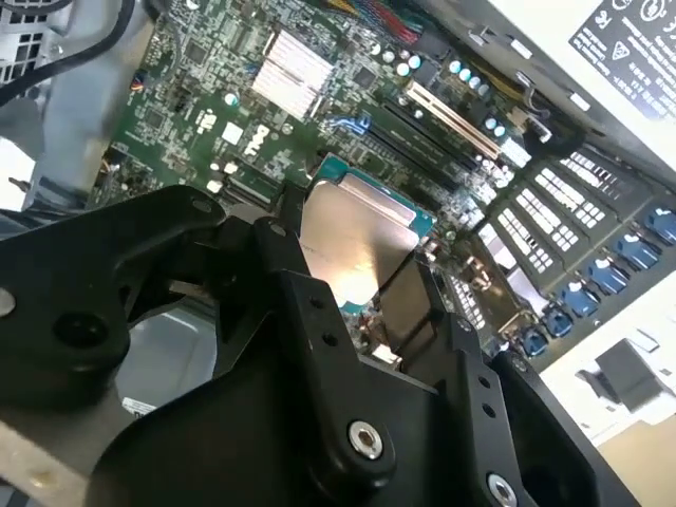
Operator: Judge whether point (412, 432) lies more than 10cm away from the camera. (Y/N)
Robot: N
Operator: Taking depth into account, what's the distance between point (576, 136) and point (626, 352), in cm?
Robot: 19.4cm
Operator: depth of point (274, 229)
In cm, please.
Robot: 10.9cm
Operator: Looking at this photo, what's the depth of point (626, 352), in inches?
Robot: 13.3in
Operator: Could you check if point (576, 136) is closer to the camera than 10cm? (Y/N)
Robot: N
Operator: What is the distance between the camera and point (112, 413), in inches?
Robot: 2.4in
